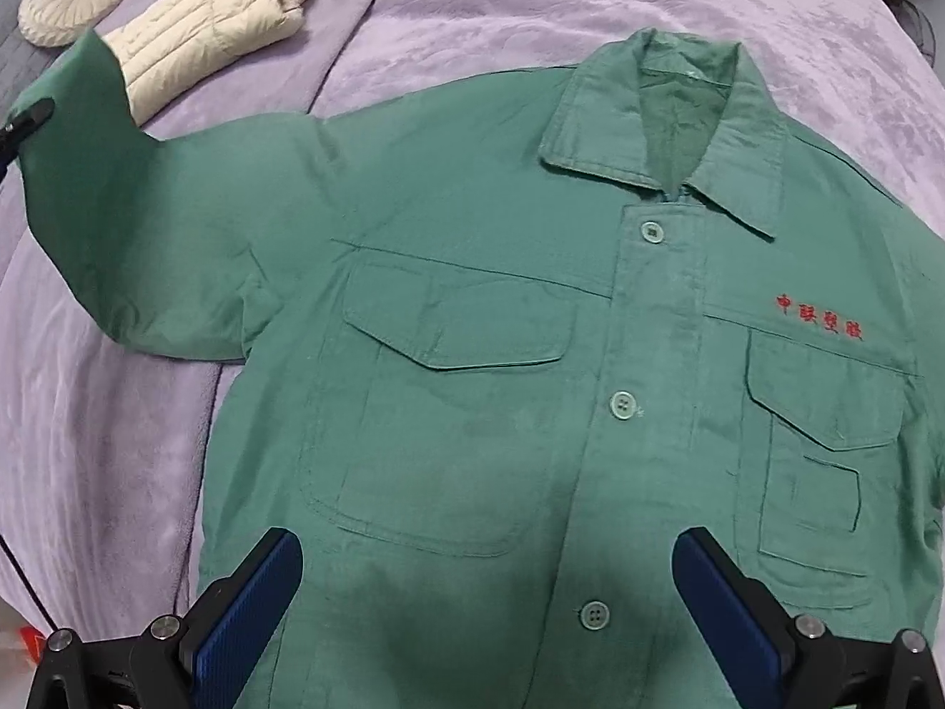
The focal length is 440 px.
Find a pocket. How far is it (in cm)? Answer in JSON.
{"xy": [434, 443], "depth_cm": 23.3}
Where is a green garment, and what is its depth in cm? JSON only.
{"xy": [542, 324], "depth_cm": 24.1}
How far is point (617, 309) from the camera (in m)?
0.239
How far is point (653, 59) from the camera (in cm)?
24.4
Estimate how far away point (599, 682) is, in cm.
18.8
